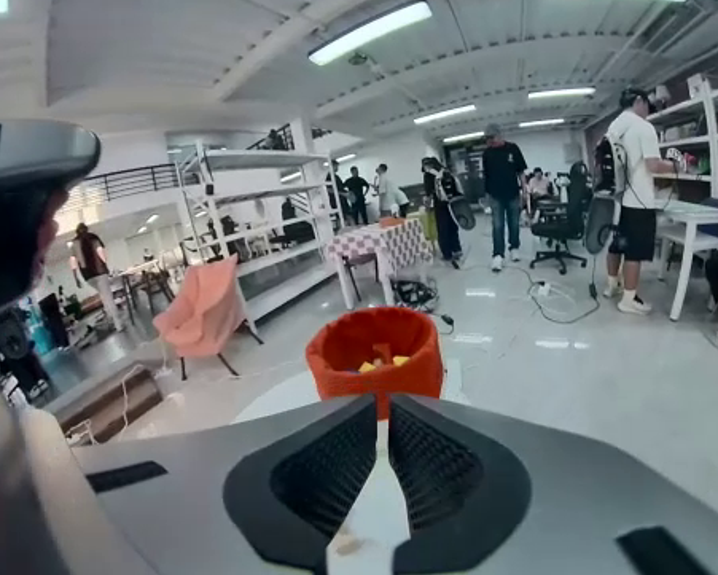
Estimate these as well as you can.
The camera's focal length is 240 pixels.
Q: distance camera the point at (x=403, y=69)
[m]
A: Depth: 2.542 m.
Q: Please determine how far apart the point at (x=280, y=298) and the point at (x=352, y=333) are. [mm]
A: Roughly 2518 mm in a straight line.
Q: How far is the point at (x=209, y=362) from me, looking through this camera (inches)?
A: It's roughly 78.2 in from the lens.
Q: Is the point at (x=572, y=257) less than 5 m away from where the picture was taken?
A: yep
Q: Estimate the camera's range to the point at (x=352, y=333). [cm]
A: The depth is 39.9 cm.
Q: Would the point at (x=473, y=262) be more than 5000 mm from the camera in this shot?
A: nope
